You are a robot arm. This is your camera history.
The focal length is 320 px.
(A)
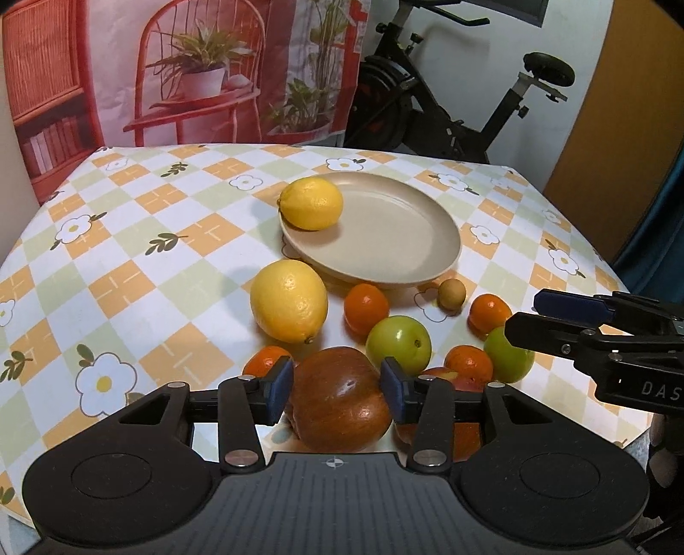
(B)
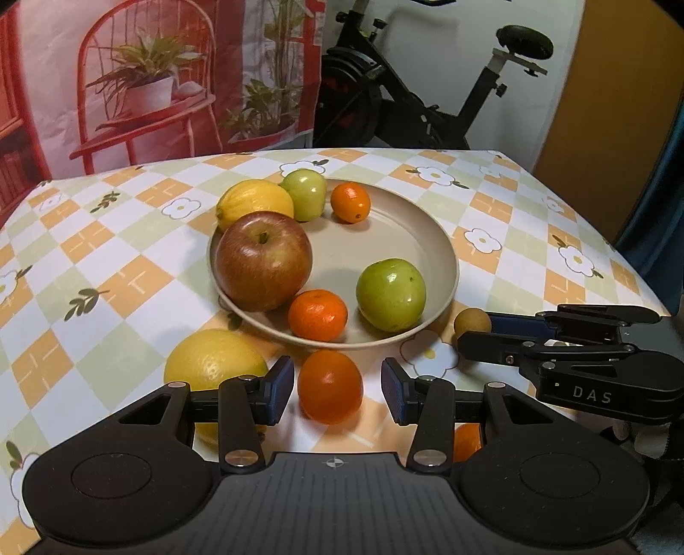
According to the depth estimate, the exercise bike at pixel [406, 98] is 99.4 cm from the camera.
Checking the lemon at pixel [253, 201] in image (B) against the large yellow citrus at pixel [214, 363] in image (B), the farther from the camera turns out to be the lemon.
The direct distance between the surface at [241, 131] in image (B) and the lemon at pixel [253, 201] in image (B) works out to 89.8 cm.
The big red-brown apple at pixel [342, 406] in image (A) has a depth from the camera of 14.6 cm.
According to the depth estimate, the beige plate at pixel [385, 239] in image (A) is 34.1 cm from the camera.
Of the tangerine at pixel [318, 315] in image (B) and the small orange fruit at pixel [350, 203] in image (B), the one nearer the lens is the tangerine.
